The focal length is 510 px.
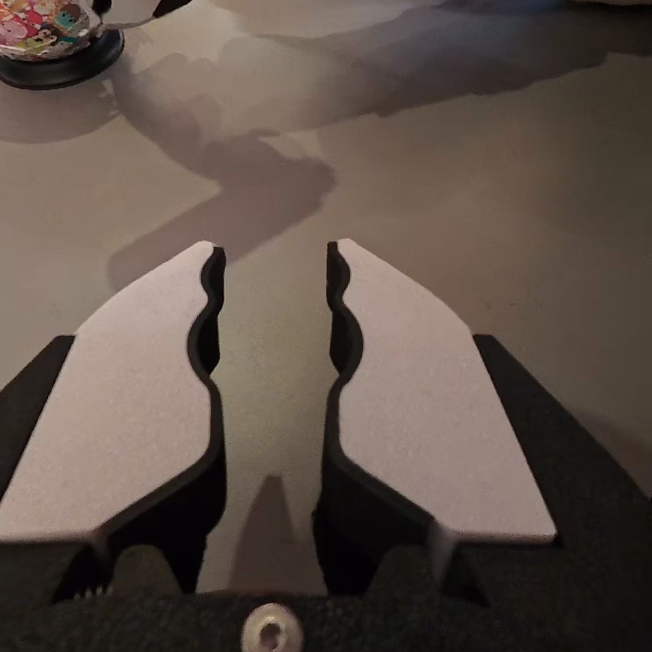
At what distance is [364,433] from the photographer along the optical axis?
7.7 centimetres

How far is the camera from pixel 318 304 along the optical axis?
9.50 inches

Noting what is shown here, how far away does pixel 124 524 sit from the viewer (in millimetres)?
63

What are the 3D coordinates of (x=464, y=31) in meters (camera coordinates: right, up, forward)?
(0.094, 0.208, 0.349)

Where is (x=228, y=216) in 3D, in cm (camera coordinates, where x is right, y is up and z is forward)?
(-5.4, 6.0, 26.3)

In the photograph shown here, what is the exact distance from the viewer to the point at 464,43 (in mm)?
342

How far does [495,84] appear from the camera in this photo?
323 millimetres

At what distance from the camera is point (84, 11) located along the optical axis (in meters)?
0.267

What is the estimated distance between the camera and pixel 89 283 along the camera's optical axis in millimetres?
239

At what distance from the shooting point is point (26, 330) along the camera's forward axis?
0.226 m

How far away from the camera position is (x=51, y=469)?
6.8cm

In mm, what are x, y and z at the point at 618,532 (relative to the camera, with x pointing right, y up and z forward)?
(35, -25, 68)
